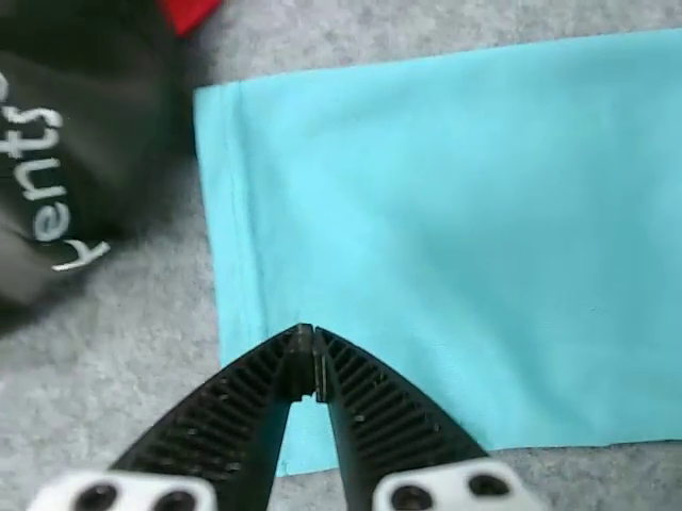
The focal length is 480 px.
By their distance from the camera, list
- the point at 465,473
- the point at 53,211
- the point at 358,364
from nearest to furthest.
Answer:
the point at 465,473
the point at 358,364
the point at 53,211

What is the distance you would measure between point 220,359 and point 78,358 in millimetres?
58

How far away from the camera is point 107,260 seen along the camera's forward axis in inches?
7.75

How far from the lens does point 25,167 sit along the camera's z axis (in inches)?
5.47

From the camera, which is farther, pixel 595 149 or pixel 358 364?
pixel 595 149

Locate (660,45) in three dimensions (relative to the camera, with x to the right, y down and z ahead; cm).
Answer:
(12.9, -8.1, 18.9)

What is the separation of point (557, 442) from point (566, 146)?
0.376 ft

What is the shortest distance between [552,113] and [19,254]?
0.193 meters

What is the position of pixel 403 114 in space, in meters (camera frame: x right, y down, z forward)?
(0.029, -0.054, 0.193)

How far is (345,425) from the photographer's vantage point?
94 millimetres

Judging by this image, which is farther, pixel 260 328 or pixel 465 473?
pixel 260 328

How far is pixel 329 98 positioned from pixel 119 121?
0.080 meters

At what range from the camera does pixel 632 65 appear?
0.622 ft

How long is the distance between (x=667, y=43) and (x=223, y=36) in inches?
6.92

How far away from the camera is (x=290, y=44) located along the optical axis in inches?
7.70

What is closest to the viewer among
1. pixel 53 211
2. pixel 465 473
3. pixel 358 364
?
pixel 465 473

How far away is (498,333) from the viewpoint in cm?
19.0

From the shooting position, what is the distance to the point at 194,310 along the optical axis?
0.640ft

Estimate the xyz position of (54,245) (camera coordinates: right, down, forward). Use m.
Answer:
(-0.085, -0.002, 0.150)

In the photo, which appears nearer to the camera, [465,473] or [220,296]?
[465,473]

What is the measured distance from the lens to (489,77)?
0.628ft

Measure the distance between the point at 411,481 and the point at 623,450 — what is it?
15.8cm

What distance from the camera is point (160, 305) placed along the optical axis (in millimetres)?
196
